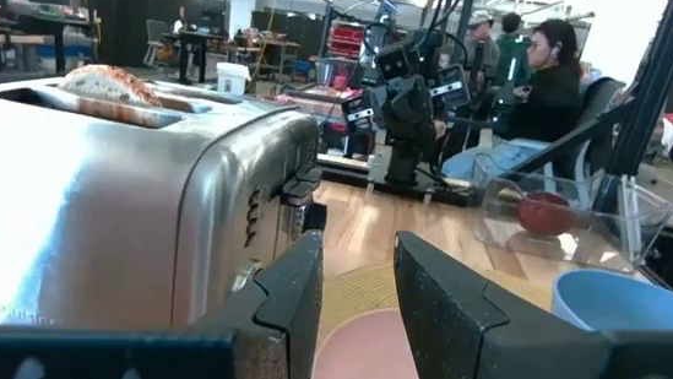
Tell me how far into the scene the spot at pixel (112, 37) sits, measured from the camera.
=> 485.1 centimetres
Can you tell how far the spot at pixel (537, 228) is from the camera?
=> 63.3 centimetres
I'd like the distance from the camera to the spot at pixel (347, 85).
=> 250.8 centimetres
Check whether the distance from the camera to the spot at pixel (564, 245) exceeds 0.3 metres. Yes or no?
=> Yes
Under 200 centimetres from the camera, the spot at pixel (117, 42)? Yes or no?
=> No
